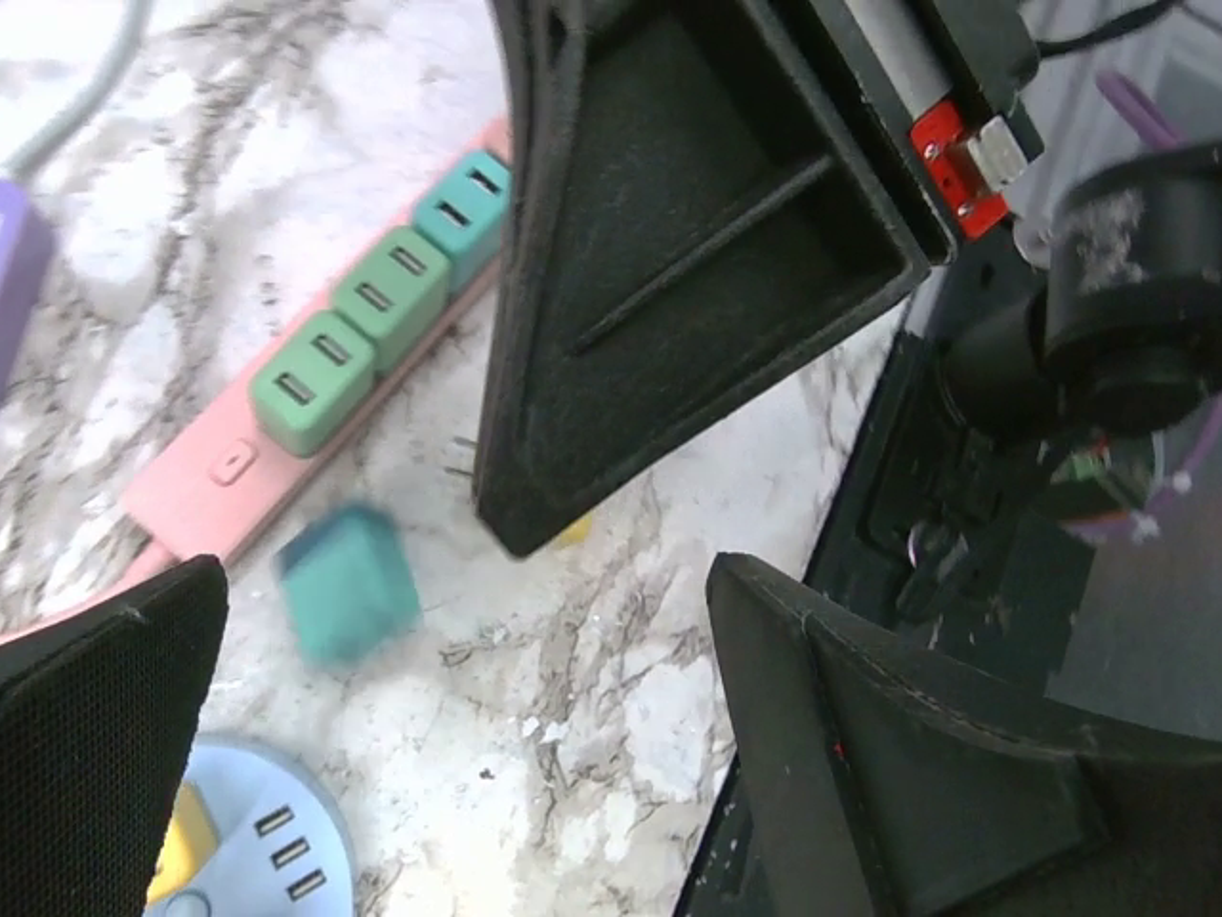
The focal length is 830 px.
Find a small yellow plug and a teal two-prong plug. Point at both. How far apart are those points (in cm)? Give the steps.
Small yellow plug: at (193, 830), depth ≈ 24.7 cm
Teal two-prong plug: at (317, 377), depth ≈ 27.1 cm
Offset in the image plane ≈ 14.2 cm
Depth offset = 27.1 - 24.7 = 2.4 cm
Distance = √(offset in the image plane² + depth offset²) = √(14.2² + 2.4²) = 14.4 cm
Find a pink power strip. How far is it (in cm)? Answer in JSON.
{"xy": [210, 491], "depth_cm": 30.2}
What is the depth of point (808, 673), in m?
0.10
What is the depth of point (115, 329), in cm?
33.6
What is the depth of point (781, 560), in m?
0.37
